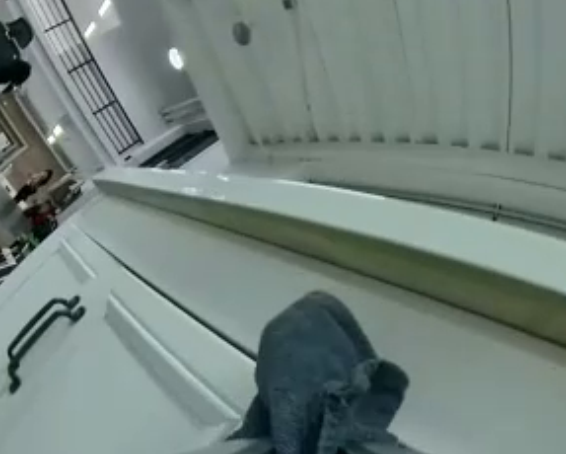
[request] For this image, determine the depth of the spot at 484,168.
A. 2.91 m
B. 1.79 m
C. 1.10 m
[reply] B
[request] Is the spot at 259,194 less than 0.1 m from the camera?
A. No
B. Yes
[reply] A
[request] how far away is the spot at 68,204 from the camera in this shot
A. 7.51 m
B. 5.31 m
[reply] B
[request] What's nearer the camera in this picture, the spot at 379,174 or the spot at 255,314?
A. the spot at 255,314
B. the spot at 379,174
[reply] A
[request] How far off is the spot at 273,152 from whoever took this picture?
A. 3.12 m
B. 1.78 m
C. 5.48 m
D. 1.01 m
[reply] A
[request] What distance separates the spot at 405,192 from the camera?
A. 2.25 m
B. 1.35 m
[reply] A
